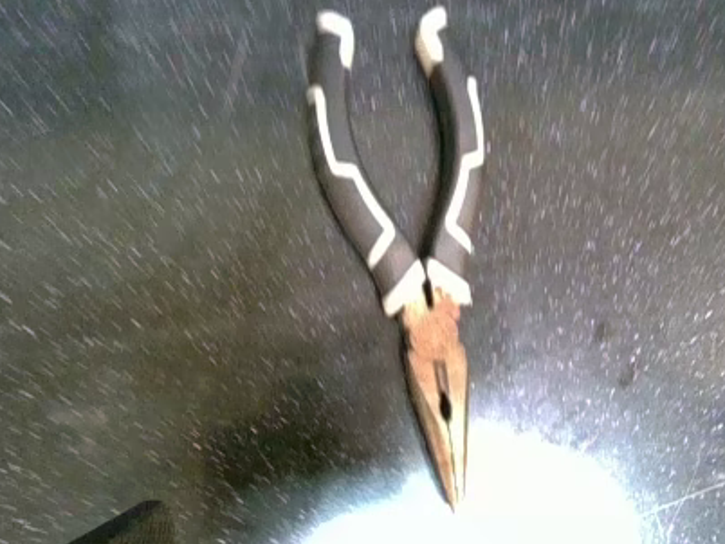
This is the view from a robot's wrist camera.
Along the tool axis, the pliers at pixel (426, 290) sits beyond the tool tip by 11.0cm.
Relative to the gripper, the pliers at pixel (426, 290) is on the left.
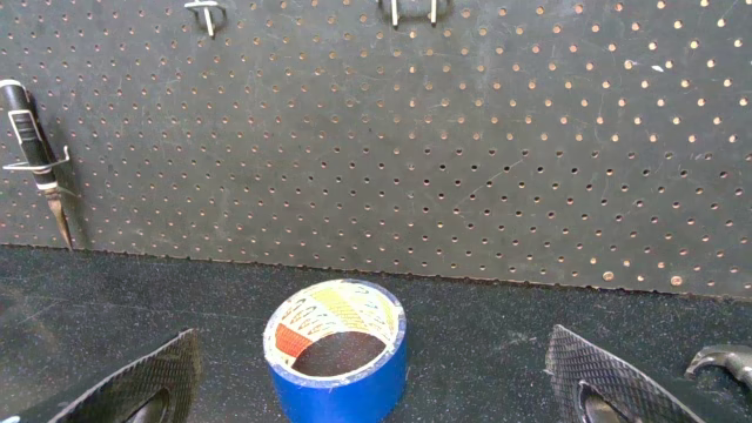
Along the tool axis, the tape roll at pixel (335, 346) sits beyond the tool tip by 13.9cm.
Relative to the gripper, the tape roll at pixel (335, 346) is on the left.
